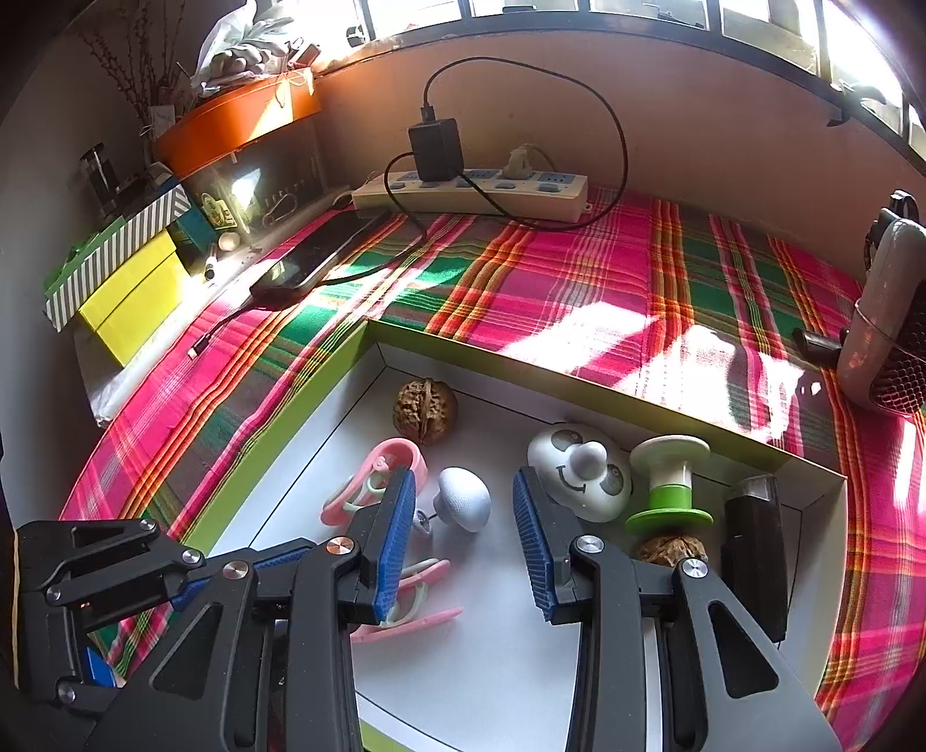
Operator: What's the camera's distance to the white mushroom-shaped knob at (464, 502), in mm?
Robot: Somewhere near 120 mm.
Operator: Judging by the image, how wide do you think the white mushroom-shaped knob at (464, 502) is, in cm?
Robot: About 2.0 cm, judging by the image.
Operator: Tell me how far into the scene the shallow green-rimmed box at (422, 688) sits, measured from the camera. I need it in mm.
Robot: It's roughly 95 mm from the lens.
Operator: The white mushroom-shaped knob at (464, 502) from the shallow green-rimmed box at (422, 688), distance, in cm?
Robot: It's about 7.5 cm.
